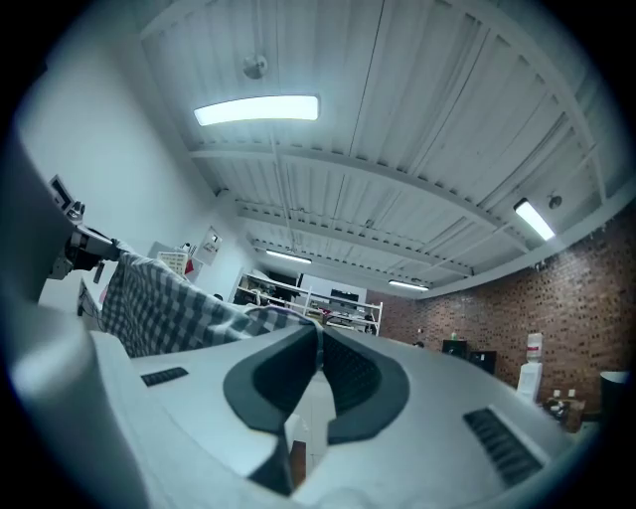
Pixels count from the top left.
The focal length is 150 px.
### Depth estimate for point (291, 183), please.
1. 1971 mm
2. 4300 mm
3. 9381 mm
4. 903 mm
1.

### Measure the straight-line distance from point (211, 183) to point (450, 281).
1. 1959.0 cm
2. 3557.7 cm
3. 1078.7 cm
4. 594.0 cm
4.

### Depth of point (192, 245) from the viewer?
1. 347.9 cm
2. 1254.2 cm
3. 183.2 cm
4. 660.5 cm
3.

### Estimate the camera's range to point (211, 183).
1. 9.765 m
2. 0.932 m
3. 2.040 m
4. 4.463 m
3.

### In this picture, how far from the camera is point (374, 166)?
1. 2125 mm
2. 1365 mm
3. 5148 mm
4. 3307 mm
2.

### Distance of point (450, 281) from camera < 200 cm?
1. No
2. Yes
1.

